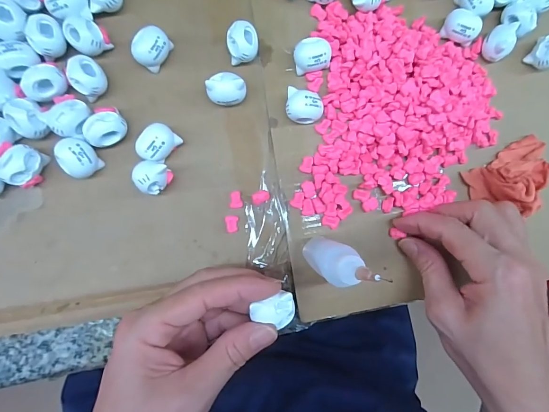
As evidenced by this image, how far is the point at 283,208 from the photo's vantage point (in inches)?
9.52

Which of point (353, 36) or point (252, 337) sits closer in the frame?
point (252, 337)

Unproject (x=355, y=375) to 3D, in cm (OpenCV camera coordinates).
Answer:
(8.7, 18.0, 35.9)

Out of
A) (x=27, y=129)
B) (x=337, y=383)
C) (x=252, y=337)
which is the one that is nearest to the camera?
(x=252, y=337)

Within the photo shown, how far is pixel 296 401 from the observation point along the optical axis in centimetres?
32.8

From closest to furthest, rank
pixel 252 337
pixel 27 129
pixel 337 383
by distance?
pixel 252 337
pixel 27 129
pixel 337 383

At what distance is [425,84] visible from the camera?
0.23 m

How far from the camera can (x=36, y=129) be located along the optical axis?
0.744 feet

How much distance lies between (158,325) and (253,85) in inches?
6.64

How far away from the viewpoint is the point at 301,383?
0.35 m

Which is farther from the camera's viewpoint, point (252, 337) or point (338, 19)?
point (338, 19)

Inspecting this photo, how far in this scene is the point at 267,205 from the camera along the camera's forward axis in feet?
0.80

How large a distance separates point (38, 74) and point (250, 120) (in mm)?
134

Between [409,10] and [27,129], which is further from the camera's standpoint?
[409,10]

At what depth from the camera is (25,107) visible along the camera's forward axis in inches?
8.82

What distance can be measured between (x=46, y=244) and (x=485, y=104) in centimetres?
32.4

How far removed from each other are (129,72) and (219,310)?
0.18m

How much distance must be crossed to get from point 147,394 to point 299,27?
0.816 feet

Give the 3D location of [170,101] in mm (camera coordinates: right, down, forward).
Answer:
(-73, -74, 246)

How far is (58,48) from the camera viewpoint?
232 millimetres

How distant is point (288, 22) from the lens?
0.25m

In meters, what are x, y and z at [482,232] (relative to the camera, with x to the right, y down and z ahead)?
(0.130, 0.017, 0.204)

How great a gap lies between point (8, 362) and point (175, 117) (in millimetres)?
196
